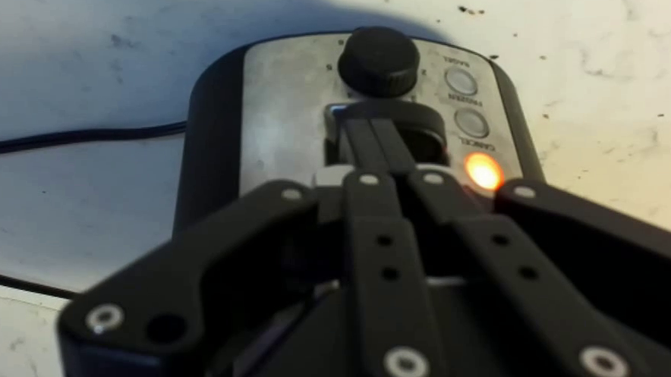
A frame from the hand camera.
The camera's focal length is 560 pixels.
<question>Would the dial at [379, 61] make it through a 10 millimetres-wide passage? Return JSON.</question>
<answer>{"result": false}</answer>
<question>Estimate depth: the cancel button at [483, 171]. (in mm) No need to be exact. Return JSON.</question>
<answer>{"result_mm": 184}</answer>
<question>Tell me how far into the scene the black lever at [425, 117] sits, measured from the camera. (in mm) No need to be exact. Return JSON.</question>
<answer>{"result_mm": 190}</answer>
